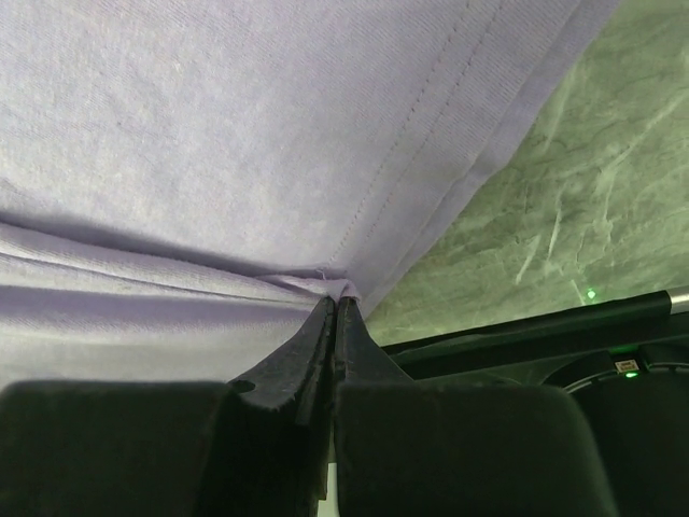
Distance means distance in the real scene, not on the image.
Between pixel column 508, row 74 and pixel column 336, row 238, how far is it?
Roughly 67 mm.
Estimate the true distance between pixel column 405, row 145 and pixel column 672, row 159.
Roughly 75 mm.
Estimate how far from the lens pixel column 421, row 310 is.
Roughly 166 mm.
Estimate the camera's range to pixel column 336, row 238.
Roughly 137 mm.
Tell me if pixel column 508, row 74 is beyond 180 mm from the camera.
No.
Please tell me the depth of pixel column 481, row 195 as seen from the camera.
Roughly 126 mm.
